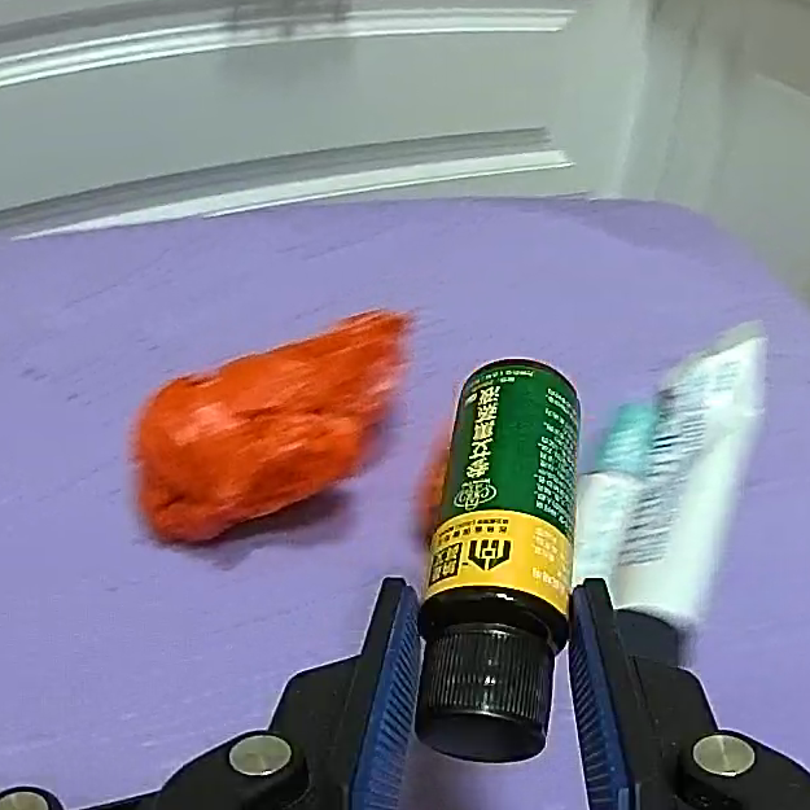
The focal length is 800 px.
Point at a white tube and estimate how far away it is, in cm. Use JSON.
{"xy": [713, 398], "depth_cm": 25.3}
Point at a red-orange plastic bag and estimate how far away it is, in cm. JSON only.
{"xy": [231, 445], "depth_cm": 20.9}
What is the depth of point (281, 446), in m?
0.21
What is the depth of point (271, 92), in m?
0.66
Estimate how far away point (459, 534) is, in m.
0.12
